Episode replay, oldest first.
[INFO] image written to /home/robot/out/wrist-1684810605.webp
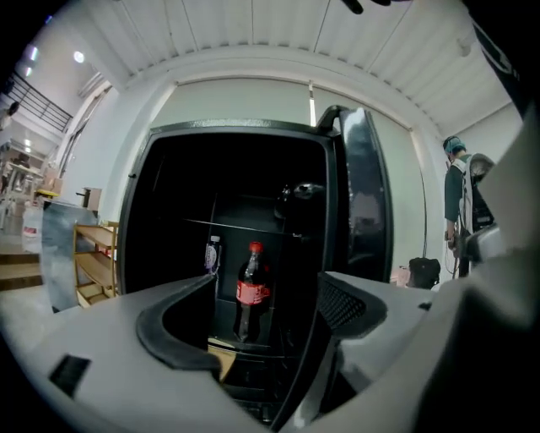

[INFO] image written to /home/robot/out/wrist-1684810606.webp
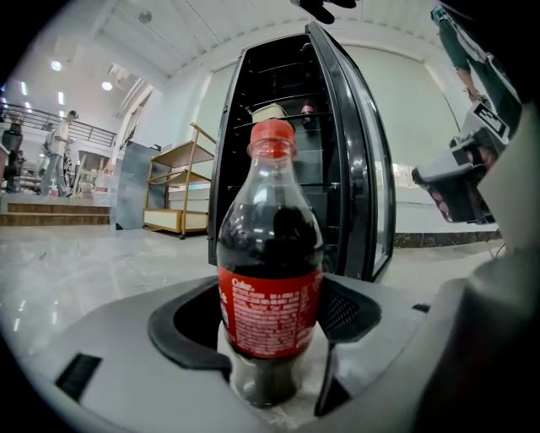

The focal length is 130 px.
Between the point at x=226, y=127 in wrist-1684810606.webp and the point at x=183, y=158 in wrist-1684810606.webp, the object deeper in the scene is the point at x=183, y=158 in wrist-1684810606.webp.
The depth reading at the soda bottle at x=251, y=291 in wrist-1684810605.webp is 24.7 cm.
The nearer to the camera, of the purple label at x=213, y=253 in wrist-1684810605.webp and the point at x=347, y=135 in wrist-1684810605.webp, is the point at x=347, y=135 in wrist-1684810605.webp.
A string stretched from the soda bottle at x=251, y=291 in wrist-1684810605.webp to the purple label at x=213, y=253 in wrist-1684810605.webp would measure 22.3 cm.
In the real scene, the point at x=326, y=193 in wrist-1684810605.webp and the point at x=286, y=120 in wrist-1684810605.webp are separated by 120.1 cm, point to point.
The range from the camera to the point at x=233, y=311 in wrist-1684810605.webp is 41.6 cm.
